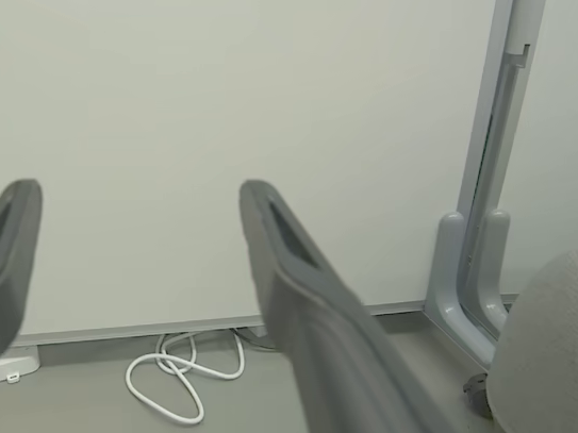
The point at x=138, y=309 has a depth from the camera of 80.4 cm.
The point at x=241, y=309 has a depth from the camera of 86.2 cm.
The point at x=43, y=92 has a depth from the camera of 61.2 cm.
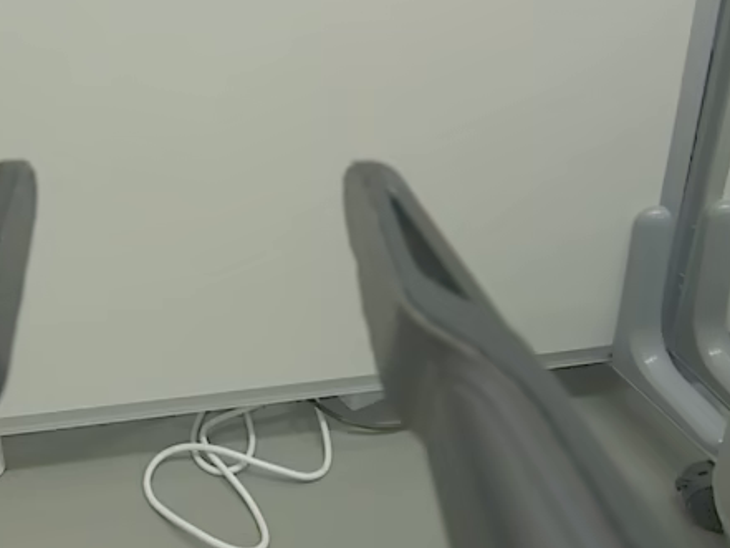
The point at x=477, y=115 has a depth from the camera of 75.9 cm.
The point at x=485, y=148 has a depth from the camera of 77.8 cm.
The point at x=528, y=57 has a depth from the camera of 74.4 cm.
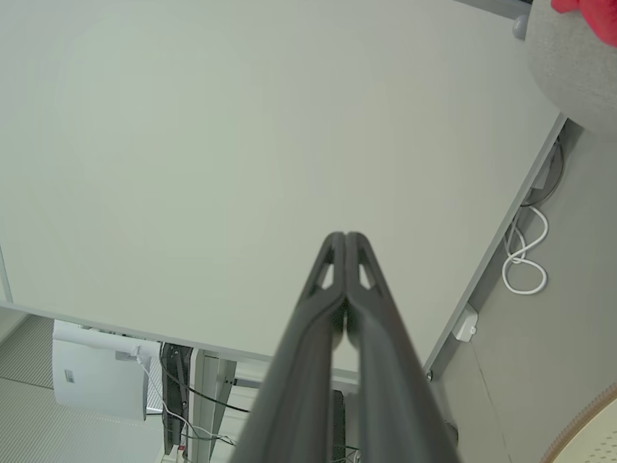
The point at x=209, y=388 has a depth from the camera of 132.3 cm.
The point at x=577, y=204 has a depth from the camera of 64.6 cm.
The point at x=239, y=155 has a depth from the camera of 74.8 cm.
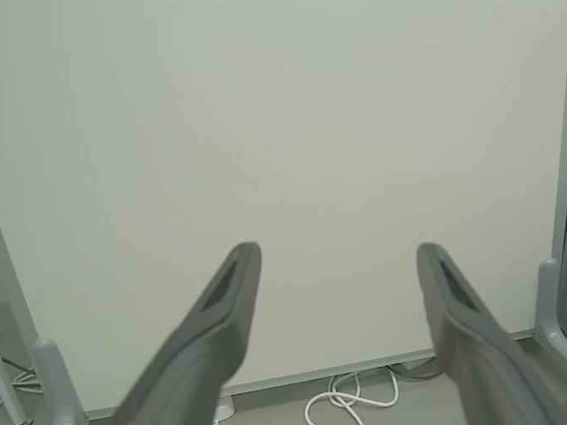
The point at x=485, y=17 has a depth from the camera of 61.7 cm.
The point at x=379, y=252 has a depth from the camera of 72.9 cm.
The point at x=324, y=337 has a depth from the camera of 77.8 cm.
